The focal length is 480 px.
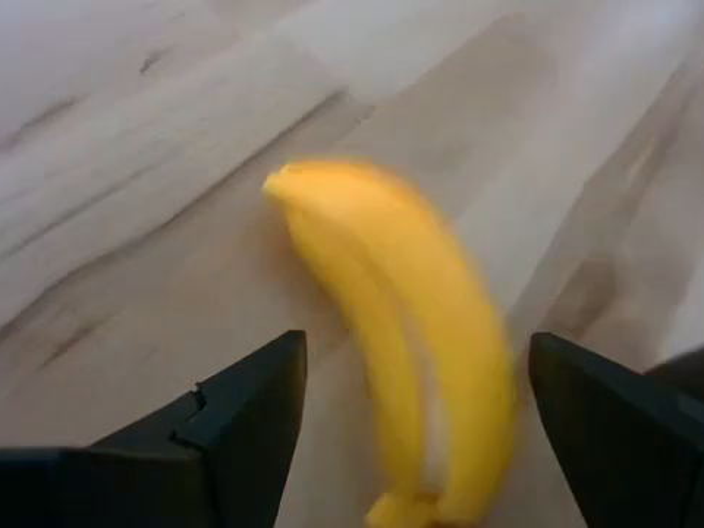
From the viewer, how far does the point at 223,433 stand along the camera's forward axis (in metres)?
0.06

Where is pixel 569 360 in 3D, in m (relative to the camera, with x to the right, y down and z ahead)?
(0.041, 0.018, 0.086)

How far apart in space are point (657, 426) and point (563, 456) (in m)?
0.03

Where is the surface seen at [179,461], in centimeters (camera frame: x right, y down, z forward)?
(-1.9, 2.2, 5.4)

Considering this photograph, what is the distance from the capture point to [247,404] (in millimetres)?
71

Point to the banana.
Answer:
(408, 345)

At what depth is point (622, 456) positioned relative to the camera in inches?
2.76

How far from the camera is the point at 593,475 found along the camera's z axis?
78 millimetres

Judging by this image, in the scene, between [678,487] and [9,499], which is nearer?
[9,499]

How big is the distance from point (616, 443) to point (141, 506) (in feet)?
0.22

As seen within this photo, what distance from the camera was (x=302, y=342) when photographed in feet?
0.33

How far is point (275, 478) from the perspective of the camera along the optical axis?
8.5 centimetres

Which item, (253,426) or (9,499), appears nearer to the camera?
(9,499)

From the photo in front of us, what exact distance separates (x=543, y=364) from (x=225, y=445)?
0.212ft

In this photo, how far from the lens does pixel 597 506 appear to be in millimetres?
77

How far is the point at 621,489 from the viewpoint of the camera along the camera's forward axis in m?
0.07
